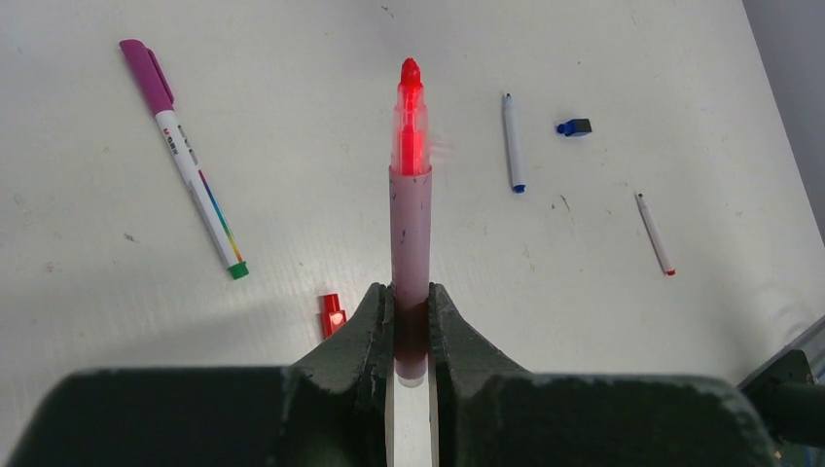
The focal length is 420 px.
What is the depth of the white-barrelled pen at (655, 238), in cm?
42.0
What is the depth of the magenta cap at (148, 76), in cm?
22.1
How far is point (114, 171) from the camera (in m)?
0.219
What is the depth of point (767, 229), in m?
0.532
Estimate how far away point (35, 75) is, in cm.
21.1
